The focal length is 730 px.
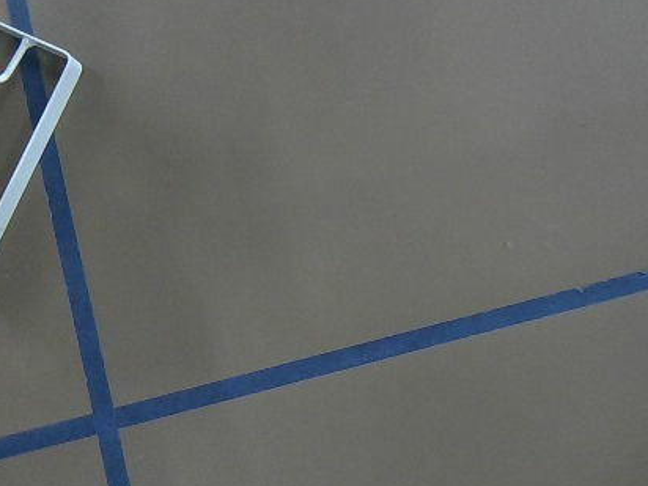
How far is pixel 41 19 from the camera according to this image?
0.38 metres

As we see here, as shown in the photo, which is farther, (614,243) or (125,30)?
(125,30)

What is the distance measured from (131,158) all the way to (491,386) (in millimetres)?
207

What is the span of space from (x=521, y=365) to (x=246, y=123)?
179 millimetres

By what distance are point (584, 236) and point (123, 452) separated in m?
0.24

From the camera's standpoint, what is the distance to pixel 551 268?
1.147 feet

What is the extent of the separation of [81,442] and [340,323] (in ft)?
0.44

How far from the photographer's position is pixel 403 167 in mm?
359

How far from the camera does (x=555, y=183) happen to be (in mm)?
354

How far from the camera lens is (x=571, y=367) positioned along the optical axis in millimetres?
344

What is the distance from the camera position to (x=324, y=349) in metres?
0.35

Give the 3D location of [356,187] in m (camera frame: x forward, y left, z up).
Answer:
(0.359, -0.016, 0.027)

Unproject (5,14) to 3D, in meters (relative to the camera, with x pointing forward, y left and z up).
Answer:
(0.379, 0.160, 0.115)

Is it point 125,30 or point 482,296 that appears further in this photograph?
point 125,30

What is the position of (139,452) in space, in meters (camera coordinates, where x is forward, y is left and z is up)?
(0.352, 0.087, -0.098)

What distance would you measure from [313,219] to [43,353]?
144 mm

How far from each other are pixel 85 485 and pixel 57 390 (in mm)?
46

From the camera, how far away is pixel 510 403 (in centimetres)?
34.4

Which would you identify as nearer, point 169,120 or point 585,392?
point 585,392

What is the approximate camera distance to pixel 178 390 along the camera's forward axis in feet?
1.16

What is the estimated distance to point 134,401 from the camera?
1.163 ft
